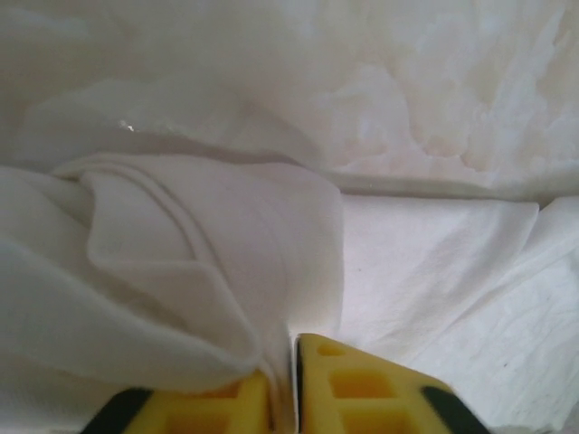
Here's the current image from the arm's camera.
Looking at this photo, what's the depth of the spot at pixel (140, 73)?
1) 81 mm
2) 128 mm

1

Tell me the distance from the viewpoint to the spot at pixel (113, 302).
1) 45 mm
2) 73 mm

2

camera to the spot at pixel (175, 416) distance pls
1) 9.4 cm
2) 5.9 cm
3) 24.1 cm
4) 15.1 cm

2

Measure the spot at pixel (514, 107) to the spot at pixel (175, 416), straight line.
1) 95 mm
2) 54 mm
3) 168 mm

3

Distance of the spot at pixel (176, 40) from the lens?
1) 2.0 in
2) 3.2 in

2

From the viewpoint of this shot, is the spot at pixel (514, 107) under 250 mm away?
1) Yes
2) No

1

